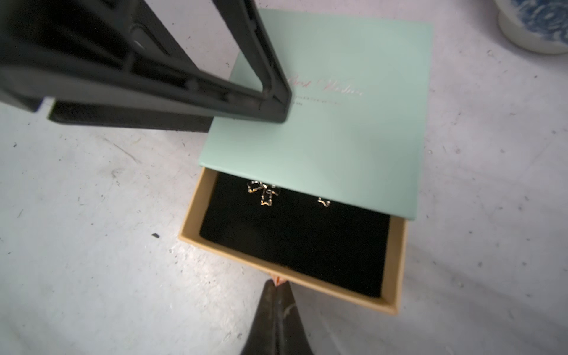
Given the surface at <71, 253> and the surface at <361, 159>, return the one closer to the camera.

Out of the surface at <71, 253> and the surface at <361, 159>, closest to the camera is the surface at <361, 159>.

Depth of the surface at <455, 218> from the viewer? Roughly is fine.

Judging by eye, the surface at <455, 218> is 11 cm from the camera.

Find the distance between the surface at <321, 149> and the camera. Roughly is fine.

The distance between the camera and the surface at <321, 149> comes out to 9 cm.

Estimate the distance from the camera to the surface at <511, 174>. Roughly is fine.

Looking through the camera, the surface at <511, 174> is about 11 cm away.

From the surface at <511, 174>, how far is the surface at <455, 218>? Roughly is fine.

The vector from the surface at <511, 174> to the surface at <455, 218> has a length of 4 cm.

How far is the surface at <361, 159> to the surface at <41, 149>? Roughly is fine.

As the crow flies, the surface at <361, 159> to the surface at <41, 149> is 22 cm.

